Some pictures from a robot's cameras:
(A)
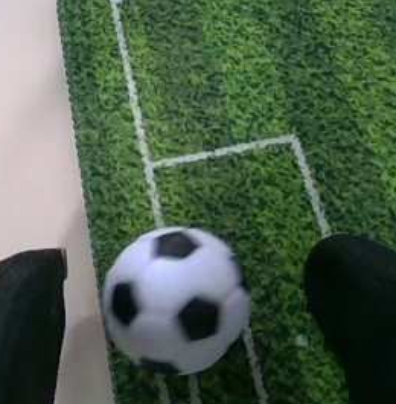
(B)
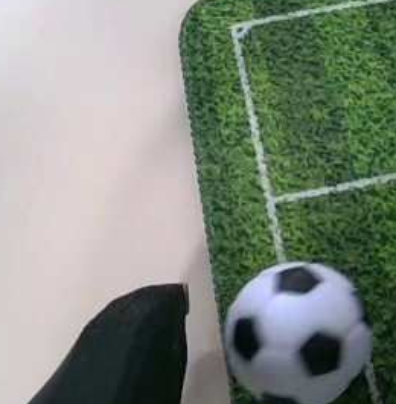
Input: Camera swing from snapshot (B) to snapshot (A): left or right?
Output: Right.
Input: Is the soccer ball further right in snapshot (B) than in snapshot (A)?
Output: Yes.
